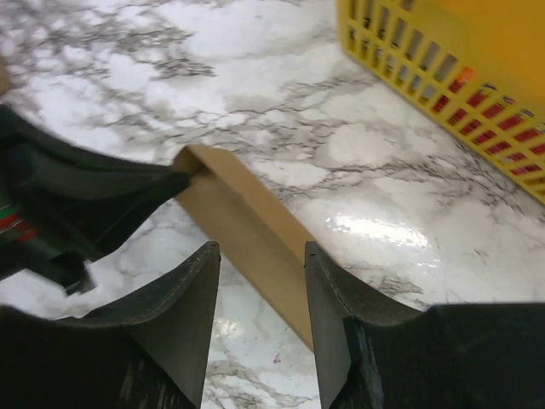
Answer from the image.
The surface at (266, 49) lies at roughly 36.1cm from the camera.
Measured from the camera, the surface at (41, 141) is 16.2cm away.
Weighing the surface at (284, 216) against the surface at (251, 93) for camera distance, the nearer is the surface at (284, 216).
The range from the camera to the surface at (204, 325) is 11.9cm.
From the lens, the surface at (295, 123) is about 34.9cm away.
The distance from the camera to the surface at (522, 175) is 29.4cm.
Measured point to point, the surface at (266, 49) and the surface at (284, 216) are 21.3cm apart.
